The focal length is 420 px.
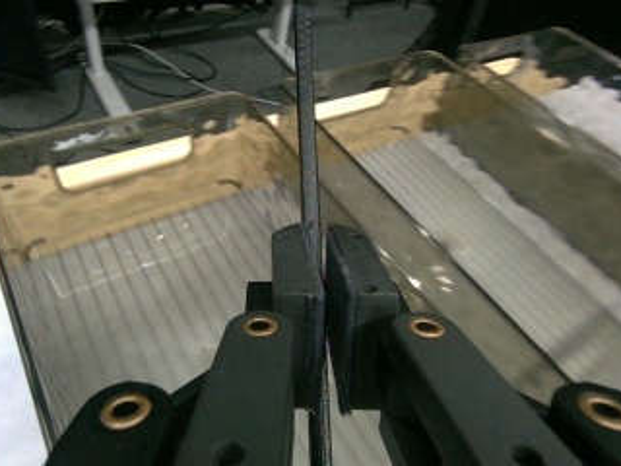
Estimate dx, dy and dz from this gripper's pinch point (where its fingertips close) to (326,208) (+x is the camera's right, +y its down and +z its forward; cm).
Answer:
(0.7, -2.1, 11.6)

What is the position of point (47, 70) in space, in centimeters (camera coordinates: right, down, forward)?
(-75.2, -46.4, 114.4)

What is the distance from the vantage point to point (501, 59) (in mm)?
447

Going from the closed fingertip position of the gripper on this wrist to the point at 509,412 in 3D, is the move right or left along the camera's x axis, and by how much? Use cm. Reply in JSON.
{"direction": "right", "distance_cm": 2.4}

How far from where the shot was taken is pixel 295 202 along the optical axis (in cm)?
25.5

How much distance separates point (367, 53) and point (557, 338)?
5.934 ft

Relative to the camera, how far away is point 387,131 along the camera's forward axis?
390mm

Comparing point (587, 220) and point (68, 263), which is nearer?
point (68, 263)

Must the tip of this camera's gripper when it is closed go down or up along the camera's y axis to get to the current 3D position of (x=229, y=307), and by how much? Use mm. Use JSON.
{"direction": "down", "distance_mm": 38}

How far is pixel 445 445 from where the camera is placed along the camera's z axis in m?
0.053

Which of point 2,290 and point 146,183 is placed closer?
point 2,290

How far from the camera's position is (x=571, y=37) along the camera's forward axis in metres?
0.435

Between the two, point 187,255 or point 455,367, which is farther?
point 187,255

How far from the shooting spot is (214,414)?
51 mm

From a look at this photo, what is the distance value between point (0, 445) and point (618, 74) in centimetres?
54.4

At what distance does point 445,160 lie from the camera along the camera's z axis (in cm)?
38.7

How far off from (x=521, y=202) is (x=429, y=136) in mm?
102

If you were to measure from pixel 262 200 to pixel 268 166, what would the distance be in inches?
1.27

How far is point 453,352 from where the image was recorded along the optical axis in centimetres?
6.6

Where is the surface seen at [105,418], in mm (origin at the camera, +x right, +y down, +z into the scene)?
(-26, 24, 52)

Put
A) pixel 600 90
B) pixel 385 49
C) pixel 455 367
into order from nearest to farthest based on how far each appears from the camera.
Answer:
1. pixel 455 367
2. pixel 600 90
3. pixel 385 49

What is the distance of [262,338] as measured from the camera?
0.218ft

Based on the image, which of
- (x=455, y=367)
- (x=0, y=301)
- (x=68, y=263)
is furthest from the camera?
(x=68, y=263)

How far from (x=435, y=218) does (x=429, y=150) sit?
0.283 feet

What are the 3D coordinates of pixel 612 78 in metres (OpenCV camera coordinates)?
(0.283, -0.146, 0.416)

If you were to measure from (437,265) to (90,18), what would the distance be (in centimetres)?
150.4

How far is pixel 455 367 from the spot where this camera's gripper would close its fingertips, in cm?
5.6
